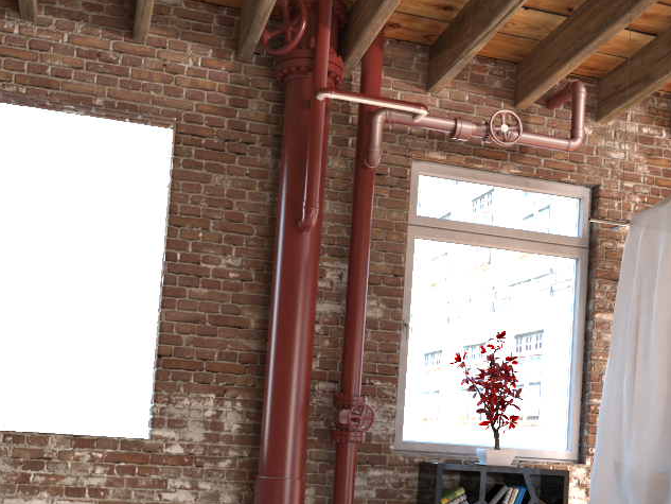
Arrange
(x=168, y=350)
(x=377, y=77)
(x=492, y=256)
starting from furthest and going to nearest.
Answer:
1. (x=492, y=256)
2. (x=377, y=77)
3. (x=168, y=350)

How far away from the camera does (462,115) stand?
5.92 meters

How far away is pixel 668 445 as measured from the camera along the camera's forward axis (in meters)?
4.04

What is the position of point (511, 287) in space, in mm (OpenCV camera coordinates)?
(1115, 222, 5919)

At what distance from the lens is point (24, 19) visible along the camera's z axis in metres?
5.30

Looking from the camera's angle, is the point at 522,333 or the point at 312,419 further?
the point at 522,333

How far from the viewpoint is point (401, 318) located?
559 centimetres

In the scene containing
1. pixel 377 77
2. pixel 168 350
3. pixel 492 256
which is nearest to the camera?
pixel 168 350

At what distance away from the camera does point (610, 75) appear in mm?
6086

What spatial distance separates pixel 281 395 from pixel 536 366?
1.79m

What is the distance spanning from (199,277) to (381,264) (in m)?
1.08

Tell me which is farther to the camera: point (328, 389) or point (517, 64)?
point (517, 64)

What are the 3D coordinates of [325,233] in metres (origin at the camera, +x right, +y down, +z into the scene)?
(-0.06, -0.10, 5.56)

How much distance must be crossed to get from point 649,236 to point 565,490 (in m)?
1.78

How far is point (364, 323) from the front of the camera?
528 centimetres

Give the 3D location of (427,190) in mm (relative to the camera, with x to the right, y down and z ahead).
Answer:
(570, -375, 5879)

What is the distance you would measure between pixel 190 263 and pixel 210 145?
686mm

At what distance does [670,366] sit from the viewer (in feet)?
13.4

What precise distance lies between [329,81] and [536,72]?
1305 mm

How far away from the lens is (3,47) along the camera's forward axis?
5255 mm

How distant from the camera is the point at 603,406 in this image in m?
4.41

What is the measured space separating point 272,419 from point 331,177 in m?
1.50
